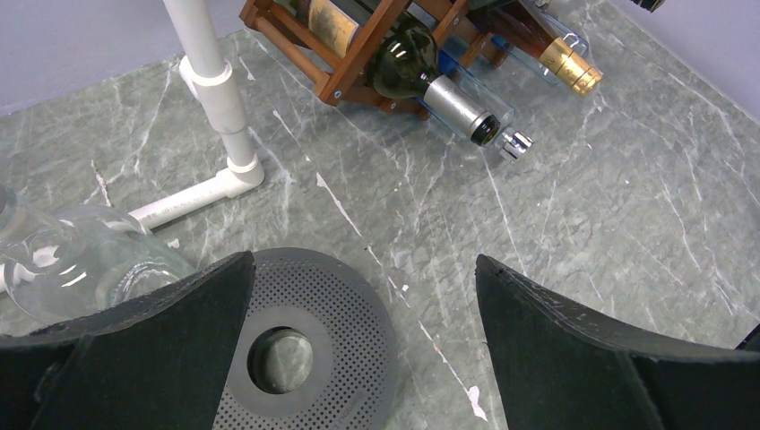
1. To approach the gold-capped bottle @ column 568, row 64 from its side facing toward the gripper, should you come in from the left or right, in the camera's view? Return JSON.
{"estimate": "left"}
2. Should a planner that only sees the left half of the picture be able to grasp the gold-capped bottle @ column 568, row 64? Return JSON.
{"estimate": "no"}
